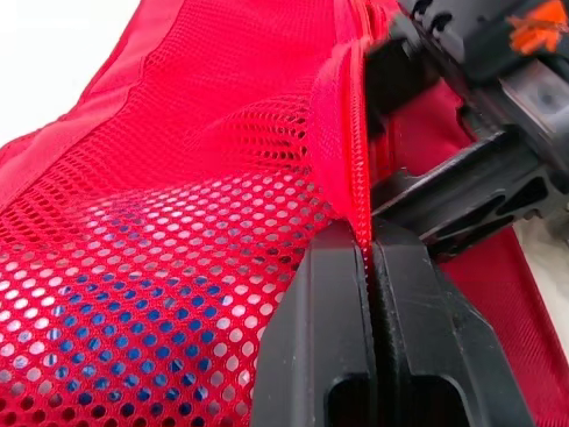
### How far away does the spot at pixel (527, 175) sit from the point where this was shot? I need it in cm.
10 cm from the camera.

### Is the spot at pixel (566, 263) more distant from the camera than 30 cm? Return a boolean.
false

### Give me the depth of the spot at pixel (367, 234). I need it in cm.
About 8 cm.

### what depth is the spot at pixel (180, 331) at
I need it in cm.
Estimated at 10 cm.

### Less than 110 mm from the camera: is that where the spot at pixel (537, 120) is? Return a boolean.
true

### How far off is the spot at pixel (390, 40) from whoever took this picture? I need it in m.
I'd say 0.13 m.

